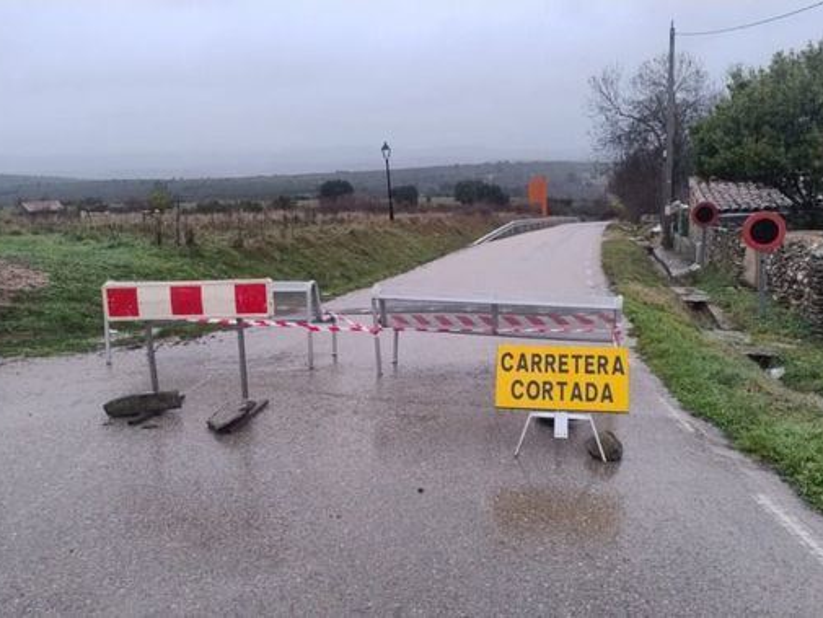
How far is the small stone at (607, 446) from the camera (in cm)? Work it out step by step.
Endpoints: (585, 446), (623, 446)
True size ≈ 30.8 cm
Size in pixels = 623 - 585 = 38 px
Focal length ≈ 860 px
Distance from the camera = focal length × true size / size in pixels = 860 × 30.8 / 38 = 697.1 cm
